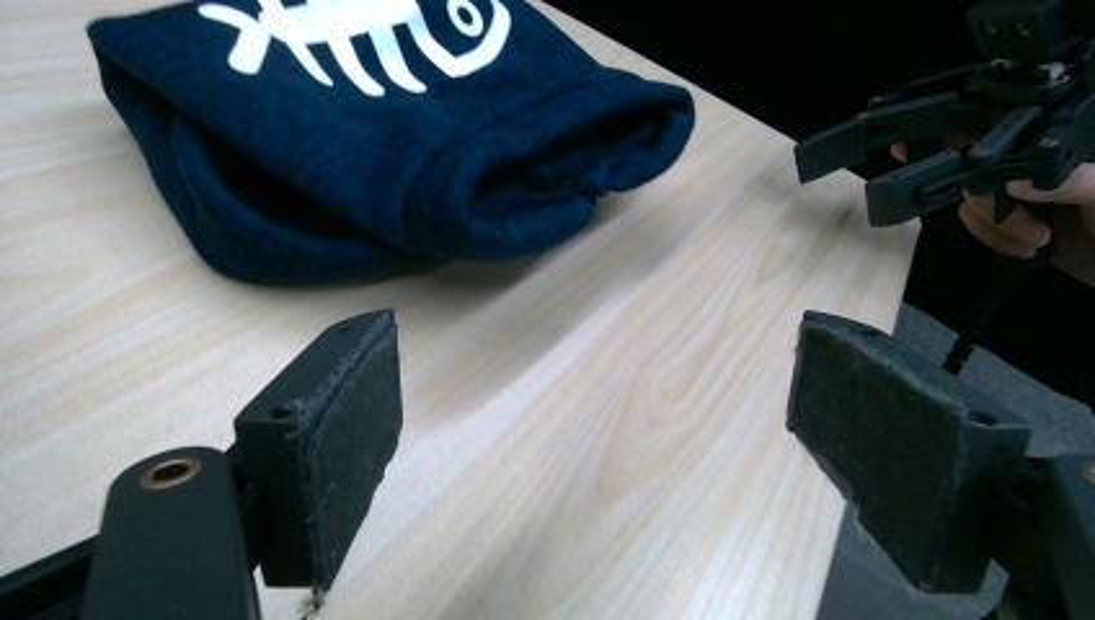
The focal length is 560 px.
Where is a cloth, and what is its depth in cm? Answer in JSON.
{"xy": [388, 143], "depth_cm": 19.0}
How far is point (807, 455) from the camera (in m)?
0.206
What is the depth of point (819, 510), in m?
0.191
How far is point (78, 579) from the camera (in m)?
0.056
